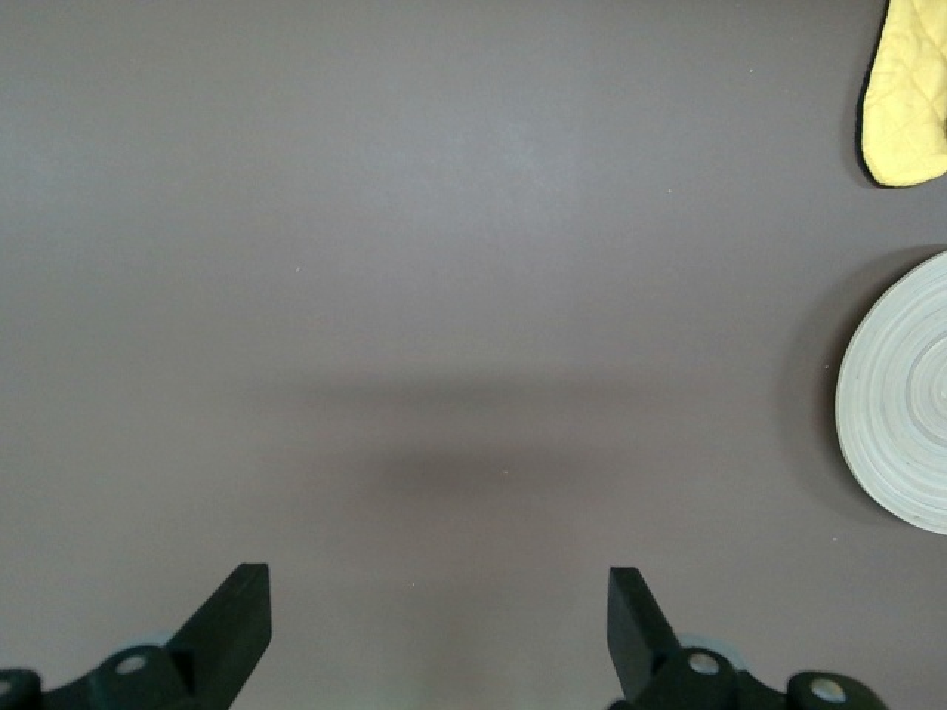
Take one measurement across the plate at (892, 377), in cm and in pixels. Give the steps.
True size ≈ 23.4 cm
Edges: (891, 287), (891, 512)
Size in the image = 512 - 287 = 225 px
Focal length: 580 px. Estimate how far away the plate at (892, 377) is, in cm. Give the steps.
Depth = focal length * true size / size in the image = 580 * 23.4 / 225 = 60.3 cm
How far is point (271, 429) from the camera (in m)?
0.59
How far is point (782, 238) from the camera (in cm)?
55.5
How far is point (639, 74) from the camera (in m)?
0.53
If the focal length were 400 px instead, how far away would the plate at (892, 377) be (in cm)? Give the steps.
Depth = focal length * true size / size in the image = 400 * 23.4 / 225 = 41.6 cm
